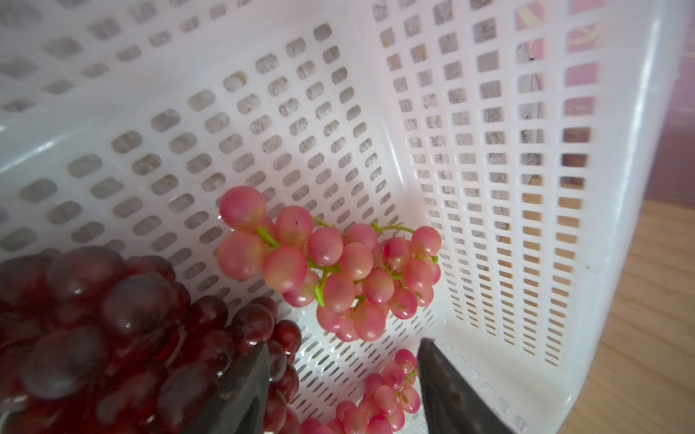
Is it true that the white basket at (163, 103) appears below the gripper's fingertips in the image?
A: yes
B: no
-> B
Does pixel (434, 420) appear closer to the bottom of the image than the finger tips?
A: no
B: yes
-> B
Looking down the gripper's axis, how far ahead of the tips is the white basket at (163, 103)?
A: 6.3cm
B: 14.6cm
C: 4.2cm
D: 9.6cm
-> C
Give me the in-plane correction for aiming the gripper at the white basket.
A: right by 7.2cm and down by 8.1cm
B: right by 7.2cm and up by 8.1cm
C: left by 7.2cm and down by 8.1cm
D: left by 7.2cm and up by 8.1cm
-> D
